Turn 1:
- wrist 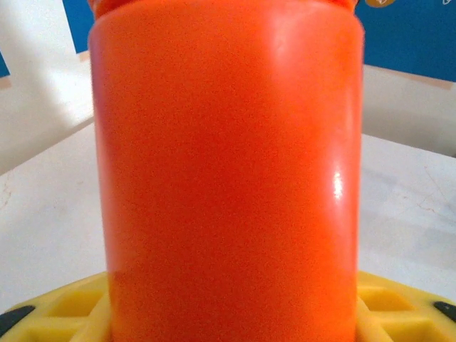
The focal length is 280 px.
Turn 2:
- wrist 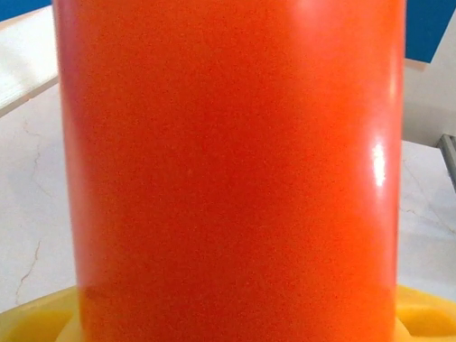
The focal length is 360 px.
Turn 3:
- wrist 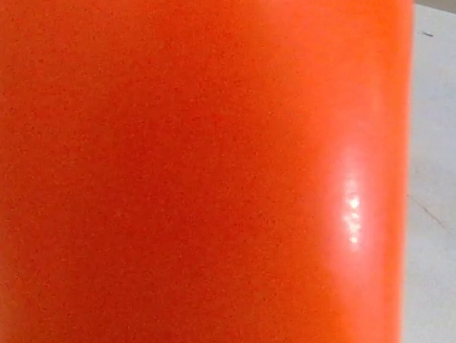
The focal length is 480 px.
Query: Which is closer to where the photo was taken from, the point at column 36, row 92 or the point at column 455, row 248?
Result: the point at column 36, row 92
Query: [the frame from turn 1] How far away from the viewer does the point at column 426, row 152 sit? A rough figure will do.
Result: approximately 567 mm
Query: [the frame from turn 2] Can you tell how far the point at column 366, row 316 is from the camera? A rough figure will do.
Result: approximately 53 mm
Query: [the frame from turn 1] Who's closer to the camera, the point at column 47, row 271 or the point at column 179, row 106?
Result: the point at column 179, row 106
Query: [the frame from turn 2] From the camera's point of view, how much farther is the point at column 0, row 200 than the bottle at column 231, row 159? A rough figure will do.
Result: approximately 377 mm
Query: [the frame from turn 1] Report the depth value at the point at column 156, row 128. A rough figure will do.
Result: approximately 47 mm
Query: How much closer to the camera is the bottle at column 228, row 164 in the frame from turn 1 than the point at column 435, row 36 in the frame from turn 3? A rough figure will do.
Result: 485 mm
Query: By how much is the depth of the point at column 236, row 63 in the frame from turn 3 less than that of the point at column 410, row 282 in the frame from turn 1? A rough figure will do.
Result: 289 mm
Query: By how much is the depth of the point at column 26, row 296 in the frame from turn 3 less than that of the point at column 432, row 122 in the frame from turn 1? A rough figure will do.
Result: 546 mm
